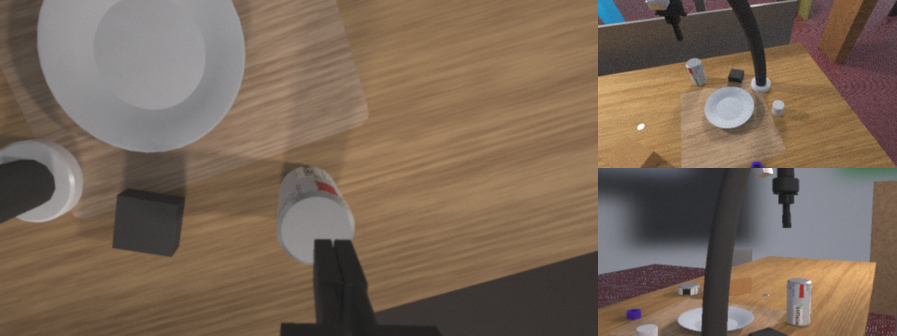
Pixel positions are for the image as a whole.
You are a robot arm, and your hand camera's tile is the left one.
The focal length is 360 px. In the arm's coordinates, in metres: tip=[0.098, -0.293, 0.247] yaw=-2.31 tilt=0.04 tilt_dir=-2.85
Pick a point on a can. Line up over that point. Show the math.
Can: at (310, 213)
Where the gripper would land: (303, 159)
Offset right in the picture ≈ 0.001 m
Offset up in the picture ≈ -0.025 m
Picture right, in the arm's axes = (cos(yaw), sin(yaw)) = (cos(-2.31), sin(-2.31)) = (-0.674, -0.739)
Picture up, in the arm's axes = (-sin(yaw), cos(yaw)) = (0.739, -0.674)
Move = offset right × picture right + offset up × picture up = 0.001 × (-0.674, -0.739) + (-0.025) × (0.739, -0.674) = (-0.019, 0.016) m
Goal = tip + move = (0.098, -0.293) + (-0.019, 0.016) = (0.079, -0.277) m
Length of the move = √((-0.019)² + 0.016²) = 0.025 m
Lined up already (within 0.02 m)? 0.025 ≥ 0.02, so no
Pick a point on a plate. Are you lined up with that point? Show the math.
Plate: at (142, 67)
Where the gripper would land: (303, 159)
Offset right in the picture ≈ -0.173 m
Offset up in the picture ≈ 0.096 m
Picture right, in the arm's axes = (cos(yaw), sin(yaw)) = (cos(-2.31), sin(-2.31)) = (-0.674, -0.739)
Picture up, in the arm's axes = (-sin(yaw), cos(yaw)) = (0.739, -0.674)
Move = offset right × picture right + offset up × picture up = -0.173 × (-0.674, -0.739) + 0.096 × (0.739, -0.674) = (0.188, 0.063) m
Goal = tip + move = (0.098, -0.293) + (0.188, 0.063) = (0.286, -0.230) m
Length of the move = √(0.188² + 0.063²) = 0.198 m
Lined up (within 0.02 m)? 0.198 ≥ 0.02, so no
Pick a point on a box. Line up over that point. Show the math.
Box: at (147, 222)
Where the gripper would land: (303, 159)
Offset right in the picture ≈ -0.167 m
Offset up in the picture ≈ -0.067 m
Picture right, in the arm's axes = (cos(yaw), sin(yaw)) = (cos(-2.31), sin(-2.31)) = (-0.674, -0.739)
Picture up, in the arm's axes = (-sin(yaw), cos(yaw)) = (0.739, -0.674)
Move = offset right × picture right + offset up × picture up = -0.167 × (-0.674, -0.739) + (-0.067) × (0.739, -0.674) = (0.063, 0.169) m
Goal = tip + move = (0.098, -0.293) + (0.063, 0.169) = (0.161, -0.124) m
Length of the move = √(0.063² + 0.169²) = 0.180 m
Lined up already (within 0.02 m)? 0.180 ≥ 0.02, so no
